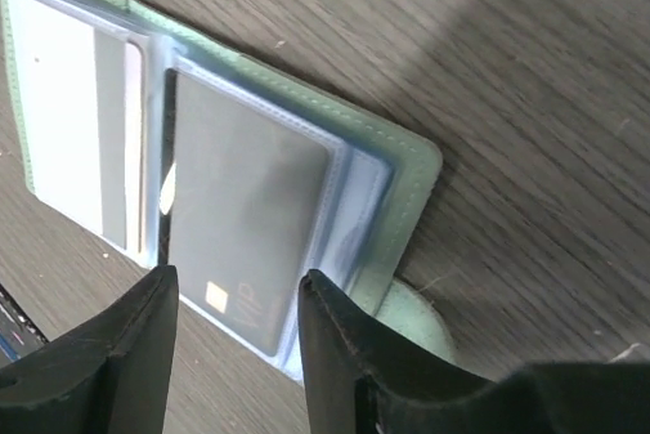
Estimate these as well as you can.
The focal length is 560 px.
Input: Would a person carrying the dark credit card at pixel x=247, y=192 over to the white credit card at pixel x=61, y=102 have to move it toward the right or the left side of the photo?
Output: Left
Input: Would the fingertips overshoot the white credit card at pixel x=61, y=102 if the gripper advanced 5 cm? True or false?
Output: False
